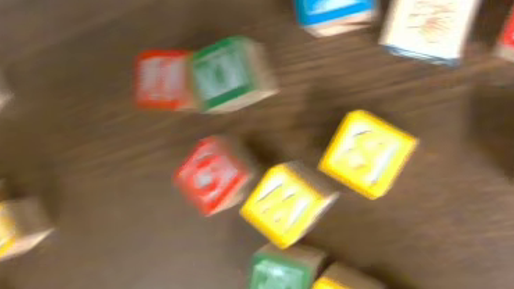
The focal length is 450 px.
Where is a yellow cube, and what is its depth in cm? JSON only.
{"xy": [371, 147], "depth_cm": 20.1}
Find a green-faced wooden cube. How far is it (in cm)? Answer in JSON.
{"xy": [229, 68], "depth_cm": 22.7}
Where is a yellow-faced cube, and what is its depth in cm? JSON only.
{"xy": [291, 197], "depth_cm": 21.8}
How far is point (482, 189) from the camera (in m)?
0.211
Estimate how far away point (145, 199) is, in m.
0.293
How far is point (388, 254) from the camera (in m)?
0.231
